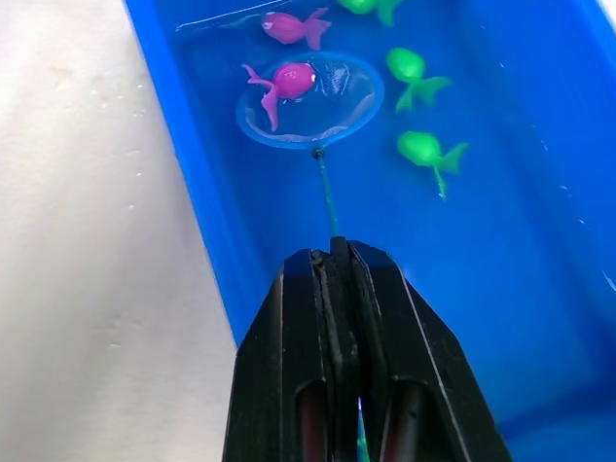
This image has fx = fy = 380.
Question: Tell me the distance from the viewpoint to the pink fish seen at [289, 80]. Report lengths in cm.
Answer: It's about 17.9 centimeters away.

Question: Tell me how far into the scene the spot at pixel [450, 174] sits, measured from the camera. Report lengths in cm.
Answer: 19.1 centimeters, roughly.

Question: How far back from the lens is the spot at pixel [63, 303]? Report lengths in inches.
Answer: The depth is 7.6 inches.

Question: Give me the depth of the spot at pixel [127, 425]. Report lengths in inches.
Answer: That's 7.2 inches.

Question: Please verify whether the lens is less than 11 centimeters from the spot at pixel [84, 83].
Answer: no

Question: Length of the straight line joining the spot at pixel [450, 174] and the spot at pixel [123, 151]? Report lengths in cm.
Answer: approx 18.0 centimeters

